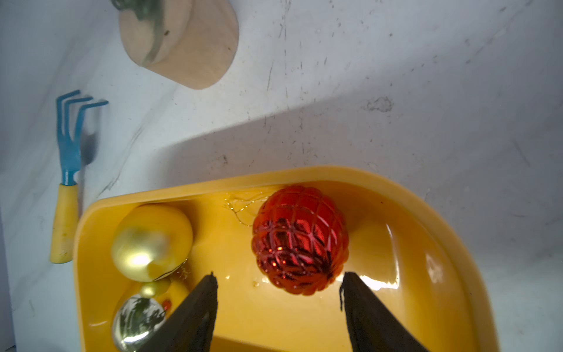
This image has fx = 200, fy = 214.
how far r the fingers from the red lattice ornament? The red lattice ornament is 0.023 meters away.
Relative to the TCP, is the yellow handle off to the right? no
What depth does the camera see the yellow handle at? Estimated at 0.257 meters.
